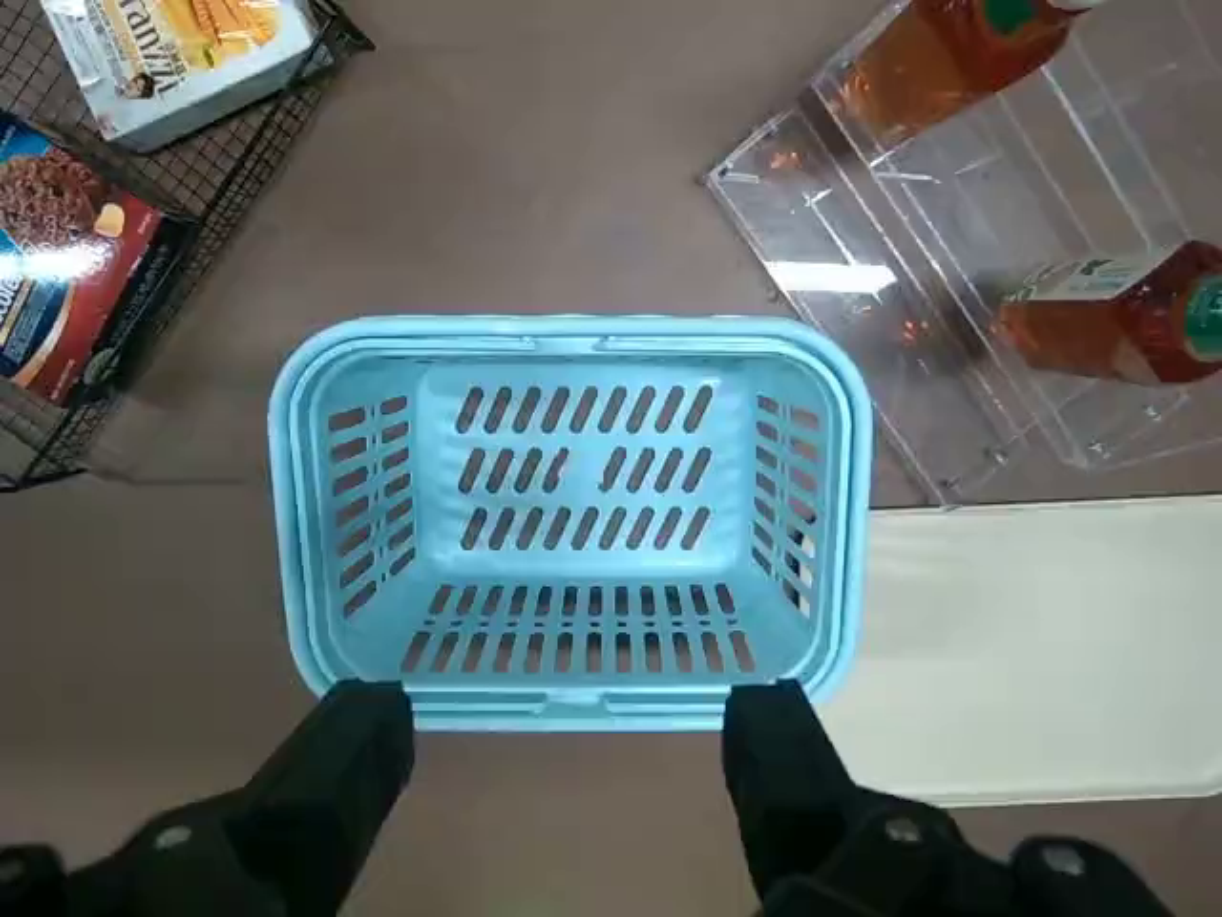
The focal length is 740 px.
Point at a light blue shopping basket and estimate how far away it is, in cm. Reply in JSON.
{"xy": [575, 342], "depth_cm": 39.1}
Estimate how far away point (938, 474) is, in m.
0.578
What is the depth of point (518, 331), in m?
0.380
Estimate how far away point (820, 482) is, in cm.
42.5
